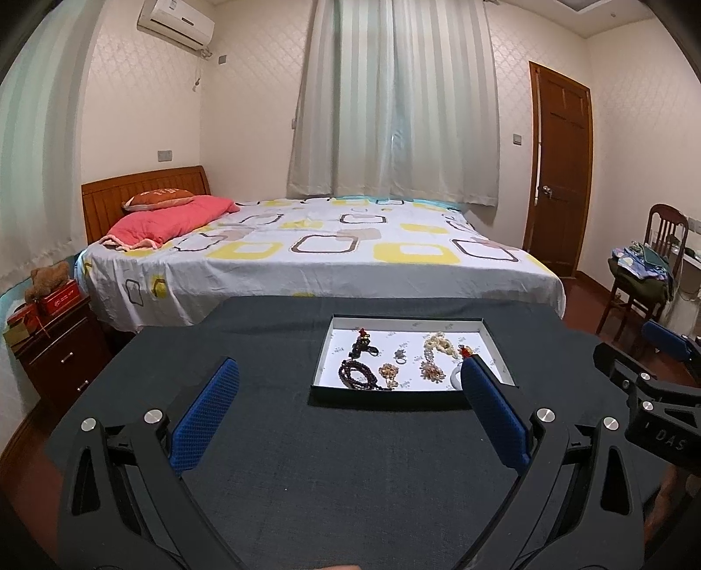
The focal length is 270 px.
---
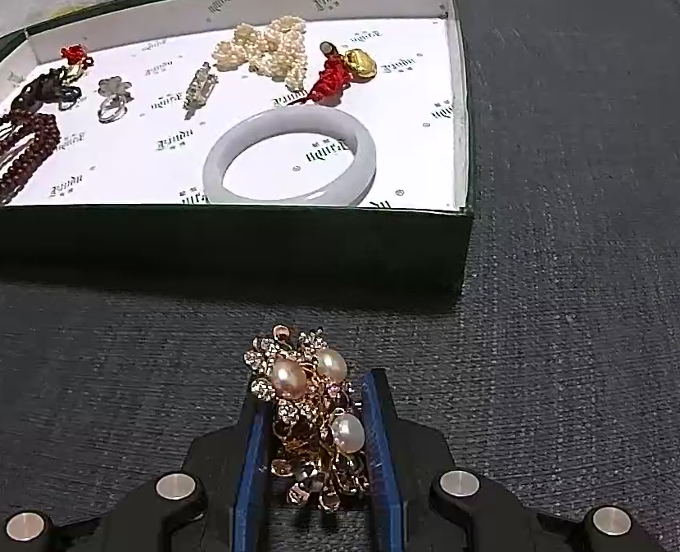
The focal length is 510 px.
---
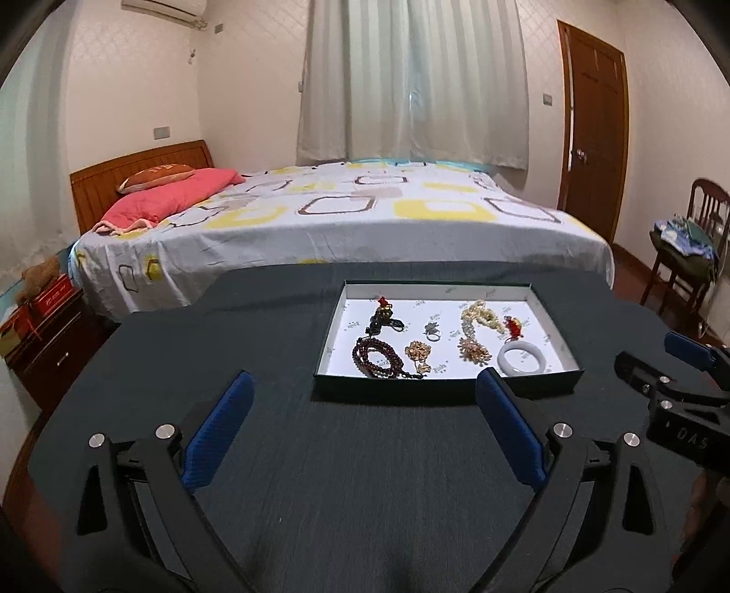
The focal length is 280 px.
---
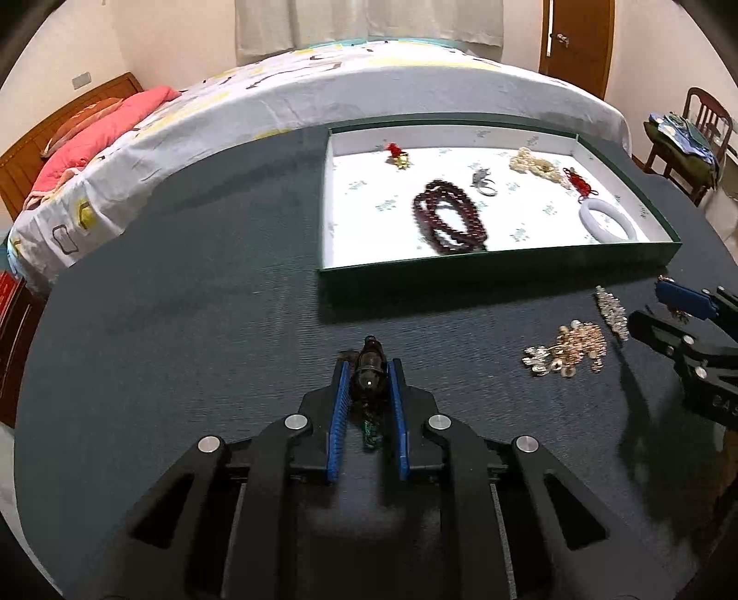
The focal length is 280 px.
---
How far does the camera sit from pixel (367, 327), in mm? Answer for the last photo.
157
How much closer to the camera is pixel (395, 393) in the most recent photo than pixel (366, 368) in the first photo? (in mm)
354
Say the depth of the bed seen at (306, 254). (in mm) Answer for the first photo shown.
827
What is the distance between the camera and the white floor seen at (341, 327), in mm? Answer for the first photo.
557
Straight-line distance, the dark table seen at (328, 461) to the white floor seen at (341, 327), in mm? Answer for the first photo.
301
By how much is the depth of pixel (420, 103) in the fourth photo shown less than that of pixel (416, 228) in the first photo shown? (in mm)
759
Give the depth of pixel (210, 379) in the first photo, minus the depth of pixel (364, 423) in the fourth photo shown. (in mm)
-35
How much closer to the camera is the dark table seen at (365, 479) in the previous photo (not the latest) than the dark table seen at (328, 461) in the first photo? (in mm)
69
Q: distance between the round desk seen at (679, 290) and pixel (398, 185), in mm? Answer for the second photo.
110
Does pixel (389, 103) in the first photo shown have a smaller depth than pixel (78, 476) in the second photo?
nope
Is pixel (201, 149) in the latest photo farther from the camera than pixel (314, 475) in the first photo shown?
yep
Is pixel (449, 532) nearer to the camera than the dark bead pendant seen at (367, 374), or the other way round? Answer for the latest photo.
pixel (449, 532)
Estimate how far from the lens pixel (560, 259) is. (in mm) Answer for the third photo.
588
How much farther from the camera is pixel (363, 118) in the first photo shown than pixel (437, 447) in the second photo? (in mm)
1626
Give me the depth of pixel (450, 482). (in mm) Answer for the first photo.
247
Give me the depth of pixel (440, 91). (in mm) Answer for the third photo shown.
1451
